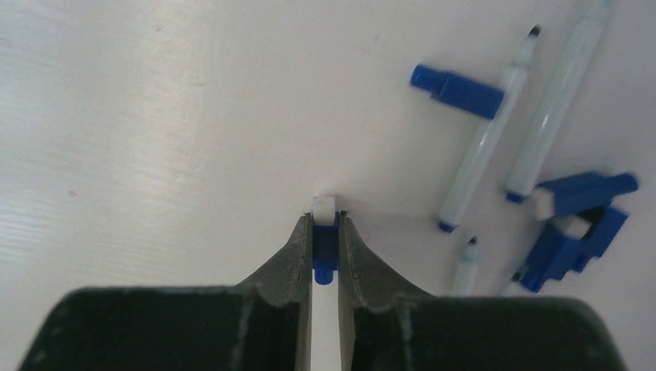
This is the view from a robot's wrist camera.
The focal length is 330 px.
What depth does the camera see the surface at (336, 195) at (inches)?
5.8 inches.
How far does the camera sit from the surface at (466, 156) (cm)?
14.1 centimeters.
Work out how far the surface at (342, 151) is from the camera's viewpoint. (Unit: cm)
14.1 centimeters.
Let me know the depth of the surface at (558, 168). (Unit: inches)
5.6 inches.
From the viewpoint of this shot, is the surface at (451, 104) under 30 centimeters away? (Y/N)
Y.
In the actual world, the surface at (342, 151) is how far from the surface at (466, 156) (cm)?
5.2 centimeters.
